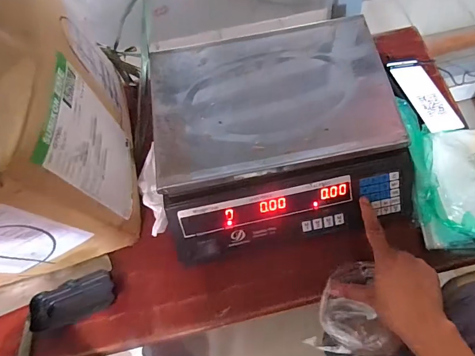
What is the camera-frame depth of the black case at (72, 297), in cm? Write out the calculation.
Opposite edges: (30, 320), (115, 284)
Actual size across the line of sight ≈ 13.0 cm
Apparent size = sqrt((115 - 30)^2 + (320 - 284)^2) = 92 px
Focal length ≈ 350 px
Distance from the camera = focal length * actual size / apparent size = 350 * 13.0 / 92 = 49.5 cm
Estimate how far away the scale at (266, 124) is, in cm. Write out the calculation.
Opposite edges: (155, 187), (408, 138)
Actual size across the line of sight ≈ 38.3 cm
Apparent size = sqrt((408 - 155)^2 + (187 - 138)^2) = 258 px
Distance from the camera = focal length * actual size / apparent size = 350 * 38.3 / 258 = 52.0 cm
